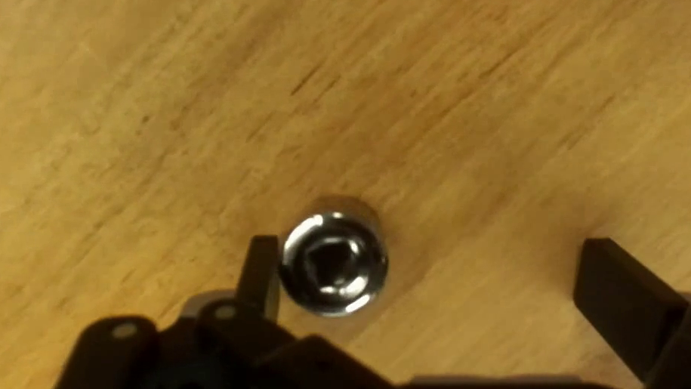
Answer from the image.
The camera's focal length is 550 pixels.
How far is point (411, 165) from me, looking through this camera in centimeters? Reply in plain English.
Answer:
That's 15.9 cm.
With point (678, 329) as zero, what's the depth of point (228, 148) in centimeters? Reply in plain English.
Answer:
About 5.2 cm further away.
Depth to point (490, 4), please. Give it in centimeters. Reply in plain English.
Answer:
Depth: 15.2 cm.
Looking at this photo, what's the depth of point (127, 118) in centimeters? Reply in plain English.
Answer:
That's 16.0 cm.
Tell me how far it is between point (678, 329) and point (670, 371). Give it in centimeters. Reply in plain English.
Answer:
My estimate is 2.1 cm.
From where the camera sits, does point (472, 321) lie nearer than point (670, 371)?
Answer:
No
